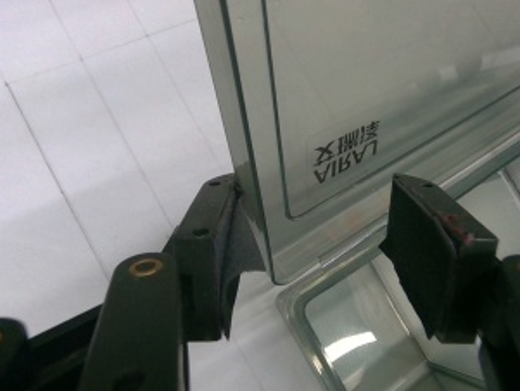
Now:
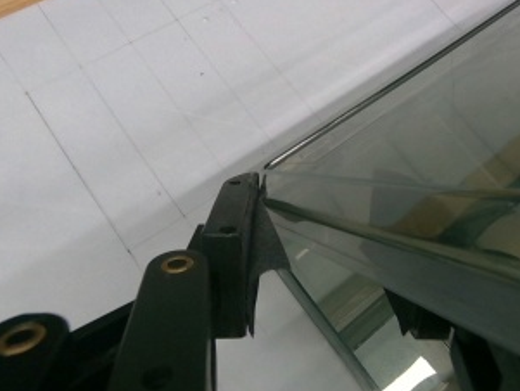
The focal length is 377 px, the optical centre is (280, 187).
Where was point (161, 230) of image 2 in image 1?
hidden
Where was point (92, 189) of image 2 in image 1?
[83, 222]
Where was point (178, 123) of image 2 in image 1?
[198, 149]
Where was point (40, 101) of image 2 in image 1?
[25, 97]
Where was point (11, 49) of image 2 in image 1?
out of view
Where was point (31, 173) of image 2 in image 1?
[5, 194]
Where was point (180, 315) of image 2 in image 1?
on the gripper
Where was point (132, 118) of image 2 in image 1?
[141, 135]
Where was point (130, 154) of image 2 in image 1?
[135, 182]
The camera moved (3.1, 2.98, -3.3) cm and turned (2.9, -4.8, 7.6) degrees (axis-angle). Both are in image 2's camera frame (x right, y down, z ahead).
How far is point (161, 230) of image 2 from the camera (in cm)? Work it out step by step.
Match in image 1: hidden, so can't triangulate
Estimated depth ≈ 18.2 cm
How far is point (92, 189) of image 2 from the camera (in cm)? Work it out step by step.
Match in image 1: (83, 222)
Lens distortion: small
Corrected for the turn = (83, 222) rotated by (-2.9, 4.8, -7.6) degrees = (128, 263)
Disparity in y = 263 − 189 = 74 px
Pixels from centre = 263 − 187 = 76 px
Depth = (focal length × move down − pixels from centre × move ahead) ÷ disparity = (377 × 2.98 − 76 × (-3.3)) ÷ 74 = (1123.46 − (-250.8)) ÷ 74 = 1374.26 ÷ 74 = 18.6 cm
